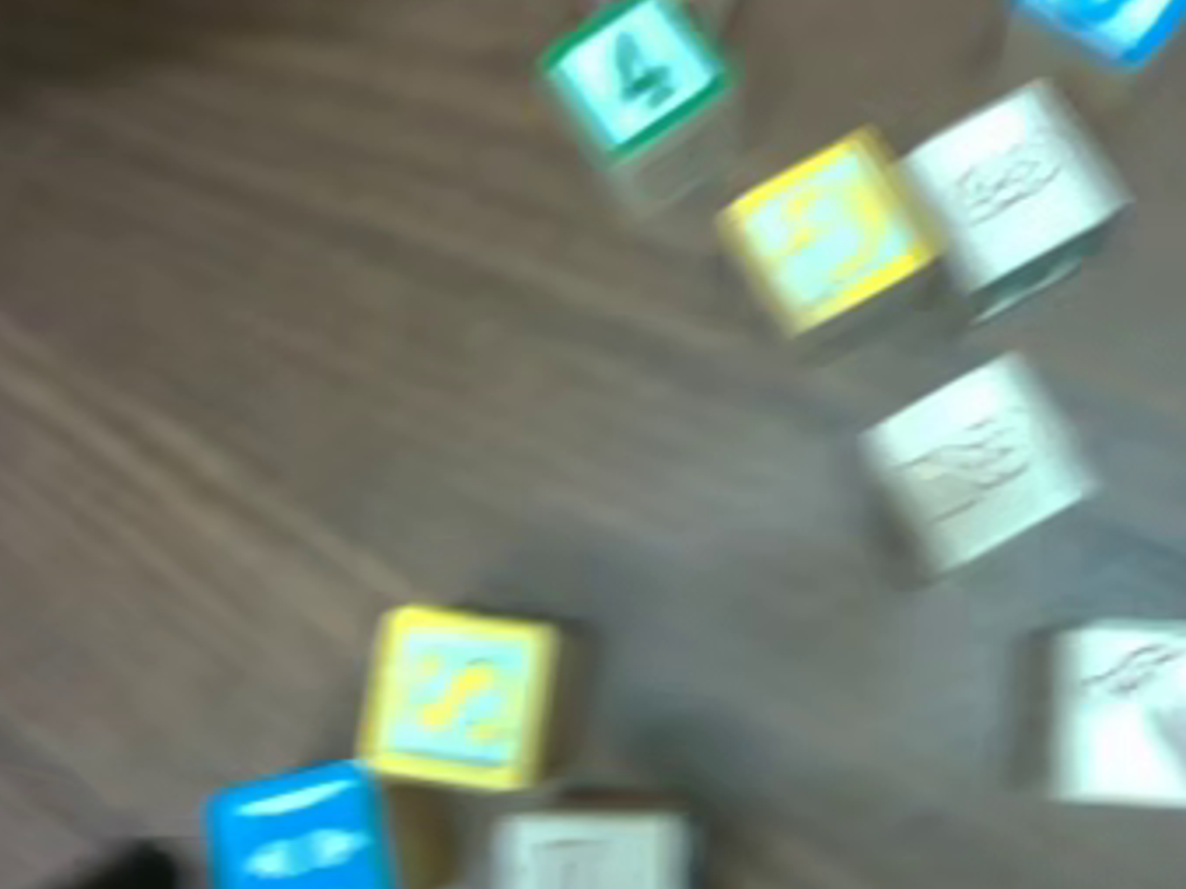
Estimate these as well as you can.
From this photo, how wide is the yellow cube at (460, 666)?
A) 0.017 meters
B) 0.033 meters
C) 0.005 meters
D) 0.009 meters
B)
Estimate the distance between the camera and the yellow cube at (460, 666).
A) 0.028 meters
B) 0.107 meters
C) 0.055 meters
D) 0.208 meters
D)
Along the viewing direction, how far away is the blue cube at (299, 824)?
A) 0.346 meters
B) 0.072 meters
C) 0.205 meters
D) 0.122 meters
C)
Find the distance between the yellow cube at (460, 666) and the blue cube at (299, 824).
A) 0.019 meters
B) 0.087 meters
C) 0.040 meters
C)
